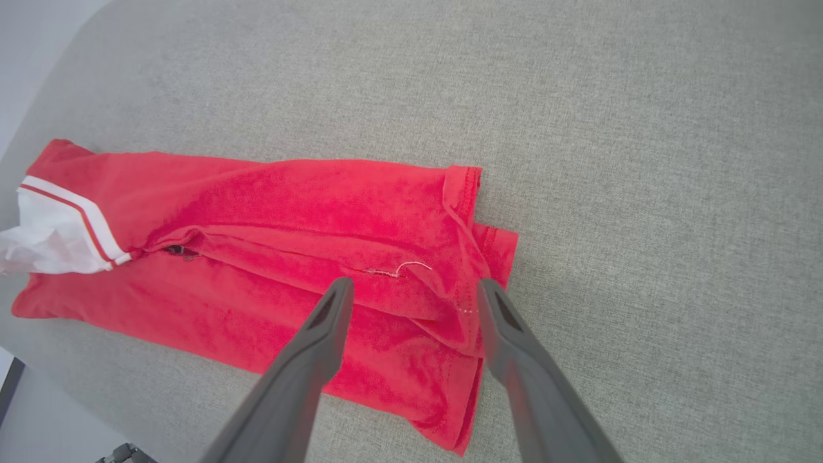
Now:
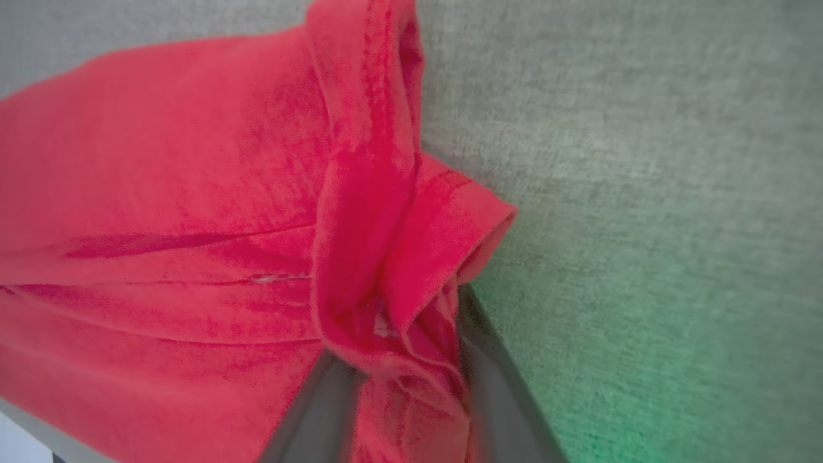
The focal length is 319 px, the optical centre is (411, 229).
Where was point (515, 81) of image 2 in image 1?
[516, 199]
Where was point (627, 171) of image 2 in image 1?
[557, 236]
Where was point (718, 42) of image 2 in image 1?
[587, 195]
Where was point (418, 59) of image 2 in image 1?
[480, 186]
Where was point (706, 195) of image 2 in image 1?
[586, 247]
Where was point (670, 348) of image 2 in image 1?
[578, 308]
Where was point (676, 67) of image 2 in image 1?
[573, 202]
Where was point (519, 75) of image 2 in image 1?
[517, 197]
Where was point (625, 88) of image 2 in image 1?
[556, 207]
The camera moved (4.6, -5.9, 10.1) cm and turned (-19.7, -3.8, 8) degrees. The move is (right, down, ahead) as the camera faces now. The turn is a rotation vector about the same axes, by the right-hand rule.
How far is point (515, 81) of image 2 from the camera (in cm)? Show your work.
Same point in image 1: (516, 199)
Lens distortion: small
Corrected for the turn = (516, 199) rotated by (19.7, 3.8, -8) degrees = (539, 59)
Parallax in x = 539 − 515 = 24 px
Pixels from centre = 539 − 411 = 128 px
Depth = (focal length × move right − pixels from centre × move ahead) ÷ parallax = (319 × 4.6 − 128 × 10.1) ÷ 24 = (1467.4 − 1292.8) ÷ 24 = 174.6 ÷ 24 = 7.3 cm
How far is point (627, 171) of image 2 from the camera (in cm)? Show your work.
Same point in image 1: (557, 236)
Lens distortion: small
Corrected for the turn = (557, 236) rotated by (19.7, 3.8, -8) degrees = (586, 96)
Parallax in y = 96 − 171 = -75 px
Pixels from centre = 96 − 229 = -133 px
Depth = (focal length × move down − pixels from centre × move ahead) ÷ parallax = (319 × (-5.9) − (-133) × 10.1) ÷ (-75) = (-1882.1 − (-1343.3)) ÷ (-75) = -538.8 ÷ (-75) = 7.2 cm
